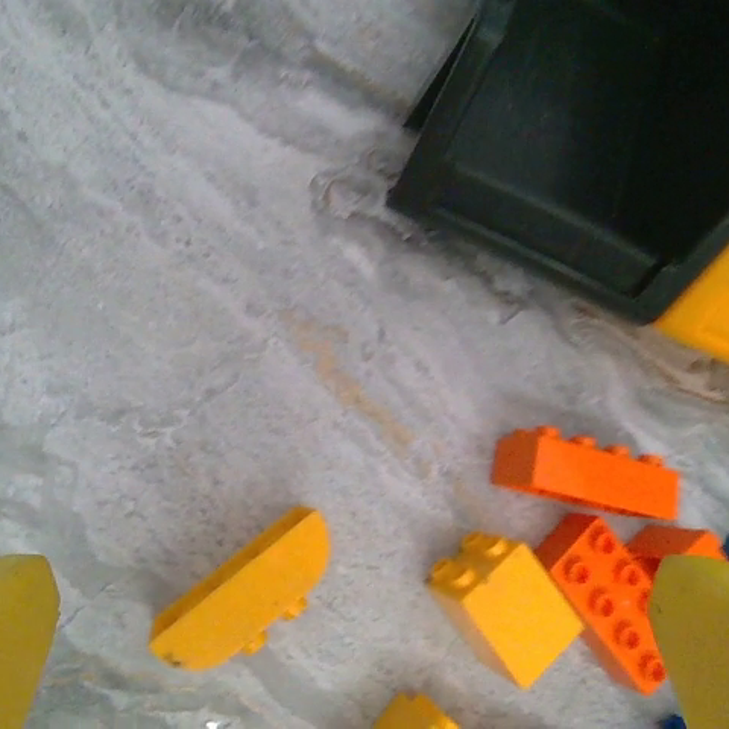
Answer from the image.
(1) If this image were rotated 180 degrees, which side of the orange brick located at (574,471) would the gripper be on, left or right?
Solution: Right
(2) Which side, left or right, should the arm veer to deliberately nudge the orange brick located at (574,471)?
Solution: Right
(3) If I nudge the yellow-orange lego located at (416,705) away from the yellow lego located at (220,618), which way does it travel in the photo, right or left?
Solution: Right
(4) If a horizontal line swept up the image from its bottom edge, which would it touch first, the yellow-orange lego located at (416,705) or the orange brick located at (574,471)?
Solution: The yellow-orange lego
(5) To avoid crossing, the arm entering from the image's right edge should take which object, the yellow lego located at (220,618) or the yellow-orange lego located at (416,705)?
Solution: The yellow-orange lego
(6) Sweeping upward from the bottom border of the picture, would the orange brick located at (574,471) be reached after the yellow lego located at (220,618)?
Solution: Yes
